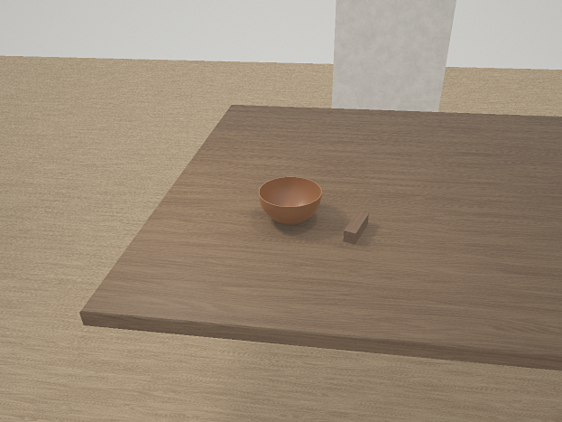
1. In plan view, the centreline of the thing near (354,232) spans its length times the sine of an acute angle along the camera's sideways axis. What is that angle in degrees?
28°.
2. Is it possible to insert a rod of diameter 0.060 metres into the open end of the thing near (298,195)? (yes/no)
Yes.
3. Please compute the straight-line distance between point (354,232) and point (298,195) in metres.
0.166 metres.
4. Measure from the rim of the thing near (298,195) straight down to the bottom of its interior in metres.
0.057 metres.
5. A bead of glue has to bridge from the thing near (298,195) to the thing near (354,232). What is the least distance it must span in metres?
0.066 metres.
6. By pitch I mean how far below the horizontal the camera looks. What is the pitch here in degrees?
31°.
